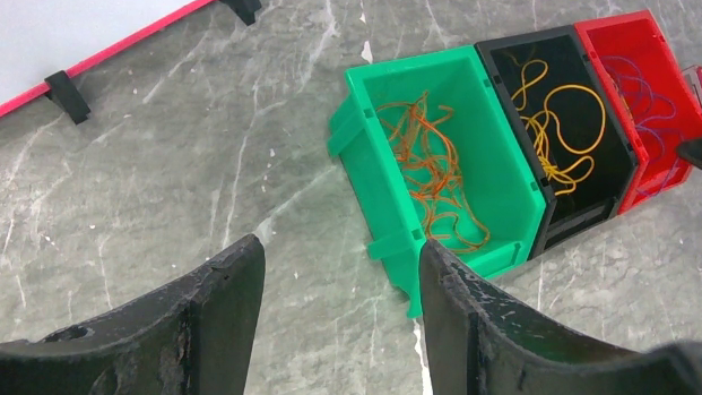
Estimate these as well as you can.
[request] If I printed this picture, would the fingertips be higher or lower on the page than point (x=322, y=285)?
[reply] Higher
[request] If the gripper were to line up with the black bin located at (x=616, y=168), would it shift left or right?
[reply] right
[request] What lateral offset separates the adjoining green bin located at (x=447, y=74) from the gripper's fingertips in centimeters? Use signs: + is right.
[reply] 7.3
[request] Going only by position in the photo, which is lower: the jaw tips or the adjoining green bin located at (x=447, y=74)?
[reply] The jaw tips
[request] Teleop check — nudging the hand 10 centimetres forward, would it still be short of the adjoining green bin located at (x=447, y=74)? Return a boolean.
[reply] True
